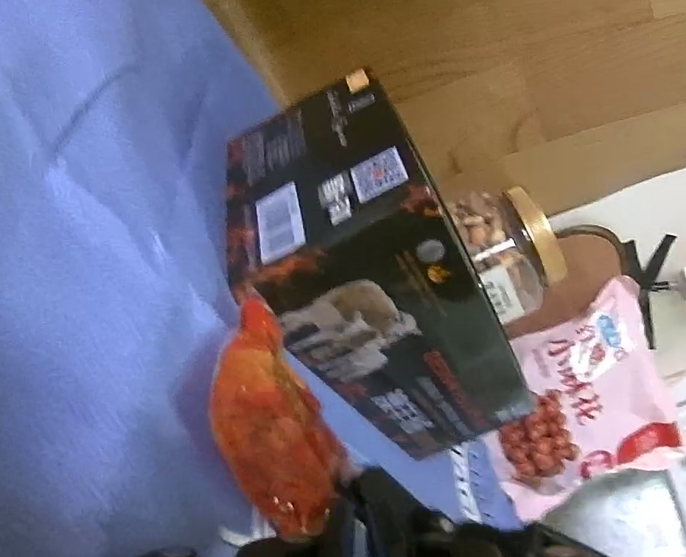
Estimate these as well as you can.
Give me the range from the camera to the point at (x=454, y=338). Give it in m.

about 0.246 metres

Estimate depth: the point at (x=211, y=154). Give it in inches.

about 9.7 inches

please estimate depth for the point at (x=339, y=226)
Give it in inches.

about 7.9 inches

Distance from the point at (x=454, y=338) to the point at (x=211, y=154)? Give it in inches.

about 5.5 inches

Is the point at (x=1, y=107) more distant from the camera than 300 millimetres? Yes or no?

no

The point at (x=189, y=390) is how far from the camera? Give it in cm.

about 14.9 centimetres

